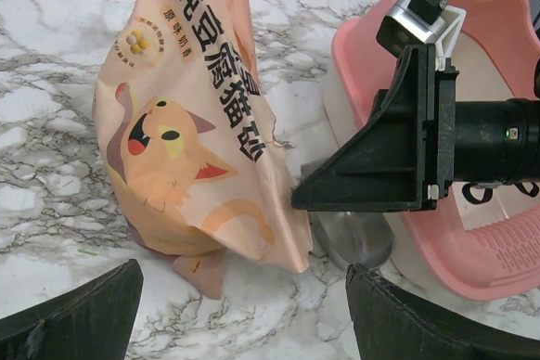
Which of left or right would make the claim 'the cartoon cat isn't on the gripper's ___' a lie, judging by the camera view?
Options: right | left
left
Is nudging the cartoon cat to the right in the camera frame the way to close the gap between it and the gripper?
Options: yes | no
yes
